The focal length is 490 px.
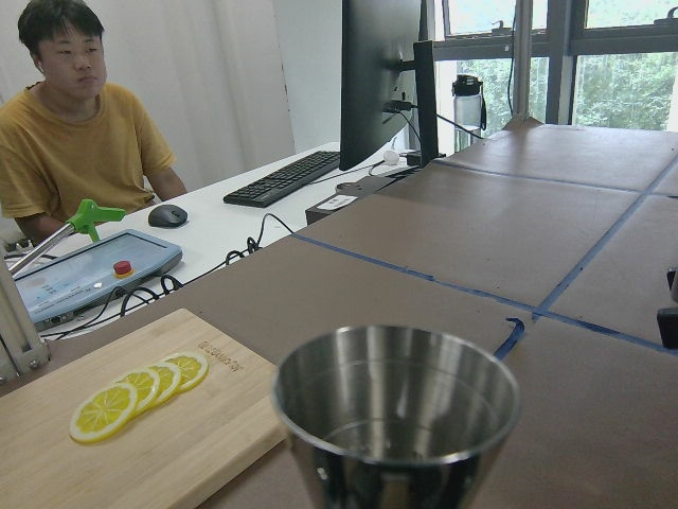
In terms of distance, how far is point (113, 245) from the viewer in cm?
102.1

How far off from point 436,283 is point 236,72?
213.6 cm

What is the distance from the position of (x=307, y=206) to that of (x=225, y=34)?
1569 millimetres

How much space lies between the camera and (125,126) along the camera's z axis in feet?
5.262

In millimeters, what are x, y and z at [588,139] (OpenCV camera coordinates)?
(544, -257, 1075)

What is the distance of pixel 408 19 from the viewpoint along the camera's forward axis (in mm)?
1087

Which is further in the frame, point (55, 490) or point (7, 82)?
point (7, 82)

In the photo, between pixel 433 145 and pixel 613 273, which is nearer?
pixel 613 273

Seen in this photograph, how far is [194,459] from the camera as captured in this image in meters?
0.368

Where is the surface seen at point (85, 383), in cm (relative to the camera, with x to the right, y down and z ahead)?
(-24.1, 11.9, 46.6)

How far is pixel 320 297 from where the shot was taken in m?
0.594

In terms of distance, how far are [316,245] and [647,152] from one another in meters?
0.692

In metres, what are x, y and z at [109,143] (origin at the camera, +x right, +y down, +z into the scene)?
(-0.732, -0.361, 1.567)

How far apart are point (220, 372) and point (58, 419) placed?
0.140 m

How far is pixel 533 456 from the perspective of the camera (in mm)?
357

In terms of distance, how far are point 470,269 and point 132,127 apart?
55.09 inches

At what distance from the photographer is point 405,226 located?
0.760m

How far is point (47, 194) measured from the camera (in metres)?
1.495

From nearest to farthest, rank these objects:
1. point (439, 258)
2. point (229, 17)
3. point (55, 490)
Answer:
point (55, 490) < point (439, 258) < point (229, 17)

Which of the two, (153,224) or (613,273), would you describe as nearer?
(613,273)

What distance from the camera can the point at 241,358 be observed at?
0.473m

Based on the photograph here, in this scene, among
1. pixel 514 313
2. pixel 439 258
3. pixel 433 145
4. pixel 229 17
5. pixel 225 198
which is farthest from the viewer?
pixel 229 17

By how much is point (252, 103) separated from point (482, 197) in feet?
6.077
